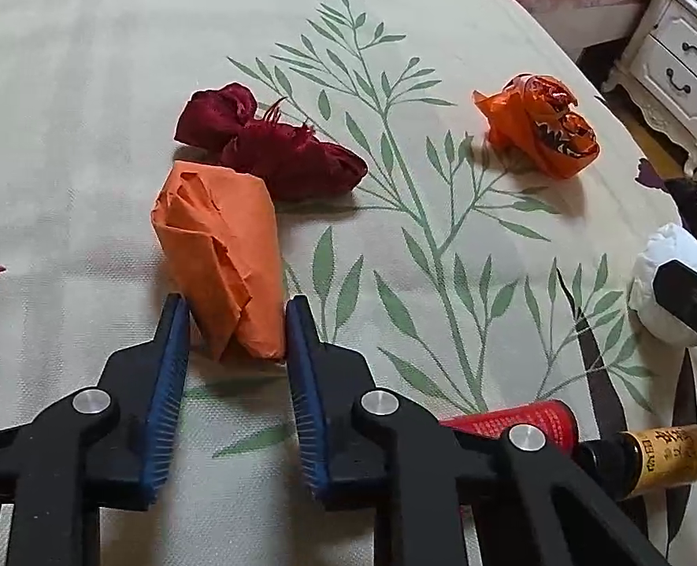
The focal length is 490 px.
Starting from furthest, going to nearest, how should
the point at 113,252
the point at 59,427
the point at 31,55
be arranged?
the point at 31,55
the point at 113,252
the point at 59,427

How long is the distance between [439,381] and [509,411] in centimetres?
2.6

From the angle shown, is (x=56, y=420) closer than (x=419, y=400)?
Yes

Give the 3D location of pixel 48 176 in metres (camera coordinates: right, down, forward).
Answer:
(-0.102, -0.034, 0.140)

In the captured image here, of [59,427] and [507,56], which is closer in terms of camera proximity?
[59,427]

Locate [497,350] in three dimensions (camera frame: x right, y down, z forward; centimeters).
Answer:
(5.1, 2.4, 15.8)

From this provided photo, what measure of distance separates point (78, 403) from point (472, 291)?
0.13 metres

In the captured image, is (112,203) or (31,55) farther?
(31,55)

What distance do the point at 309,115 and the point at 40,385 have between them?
0.469 feet

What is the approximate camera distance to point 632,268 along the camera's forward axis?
0.20m

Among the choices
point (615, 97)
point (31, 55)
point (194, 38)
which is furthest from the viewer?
point (615, 97)

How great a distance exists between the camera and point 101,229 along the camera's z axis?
13.8cm

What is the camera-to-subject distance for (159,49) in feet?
0.62

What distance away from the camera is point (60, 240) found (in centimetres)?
13.1

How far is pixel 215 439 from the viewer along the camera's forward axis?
119mm

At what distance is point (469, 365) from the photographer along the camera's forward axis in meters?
0.15

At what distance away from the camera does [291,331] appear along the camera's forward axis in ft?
0.35

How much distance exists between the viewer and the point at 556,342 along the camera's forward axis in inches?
6.59

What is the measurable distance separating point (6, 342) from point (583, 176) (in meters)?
0.26

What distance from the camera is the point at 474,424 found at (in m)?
0.12

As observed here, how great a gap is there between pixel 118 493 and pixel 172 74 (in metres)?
0.17

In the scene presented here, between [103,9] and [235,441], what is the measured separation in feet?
0.71

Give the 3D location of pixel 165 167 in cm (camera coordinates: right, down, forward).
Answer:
(-6.3, -4.0, 15.7)
